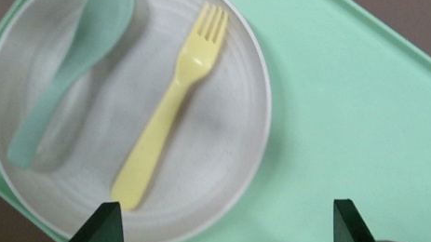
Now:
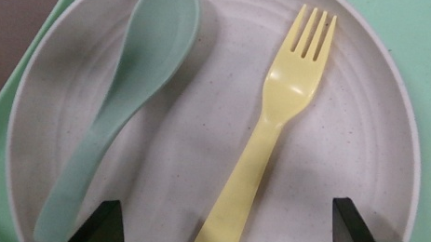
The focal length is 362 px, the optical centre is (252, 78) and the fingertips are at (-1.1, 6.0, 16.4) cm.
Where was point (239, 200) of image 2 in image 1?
[156, 137]
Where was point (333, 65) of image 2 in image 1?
[227, 46]
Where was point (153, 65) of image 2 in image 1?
[99, 39]
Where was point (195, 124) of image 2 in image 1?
[128, 82]
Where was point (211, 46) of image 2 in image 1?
[143, 27]
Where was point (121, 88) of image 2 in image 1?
[75, 55]
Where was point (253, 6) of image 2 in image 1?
[174, 1]
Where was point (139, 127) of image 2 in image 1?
[87, 83]
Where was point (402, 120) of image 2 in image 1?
[263, 84]
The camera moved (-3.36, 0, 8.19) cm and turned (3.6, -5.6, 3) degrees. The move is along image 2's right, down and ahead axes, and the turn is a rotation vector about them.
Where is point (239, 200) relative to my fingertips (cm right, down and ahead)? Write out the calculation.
Match in image 1: (156, 137)
Lens distortion: small
Without the rotation = (156, 137) rotated by (-3.6, 5.6, -3) degrees = (196, 163)
Parallax in x = 196 - 239 = -43 px
Pixels from centre = 196 - 252 = -56 px
Depth = (focal length * move right - pixels from centre * move ahead) / parallax = (362 * (-3.36) - (-56) * 8.19) / (-43) = (-1216.32 - (-458.64)) / (-43) = -757.68 / (-43) = 17.6 cm
Right of the camera = (x - centre x) * depth / focal length = (239 - 252) * 17.6 / 362 = -0.6 cm
Down from the camera = (y - centre y) * depth / focal length = (200 - 78) * 17.6 / 362 = 5.9 cm
From the fingertips = (right, down, depth) - fingertips = (-0.6, 5.9, 17.6) - (-1.1, 6.0, 16.4) = (0.5, -0.1, 1.2) cm
Between the fingers? maybe
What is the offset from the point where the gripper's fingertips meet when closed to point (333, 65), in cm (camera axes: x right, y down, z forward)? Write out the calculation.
Match in image 1: (227, 46)
Lens distortion: small
Without the rotation = (227, 46) rotated by (-3.6, 5.6, -3) degrees = (261, 69)
Parallax in x = 261 - 333 = -72 px
Pixels from centre = 261 - 252 = 9 px
Depth = (focal length * move right - pixels from centre * move ahead) / parallax = (362 * (-3.36) - 9 * 8.19) / (-72) = (-1216.32 - 73.71) / (-72) = -1290.03 / (-72) = 17.9 cm
Right of the camera = (x - centre x) * depth / focal length = (333 - 252) * 17.9 / 362 = 4.0 cm
Down from the camera = (y - centre y) * depth / focal length = (65 - 78) * 17.9 / 362 = -0.6 cm
From the fingertips = (right, down, depth) - fingertips = (4.0, -0.6, 17.9) - (-1.1, 6.0, 16.4) = (5.1, -6.6, 1.5) cm
Between the fingers? no
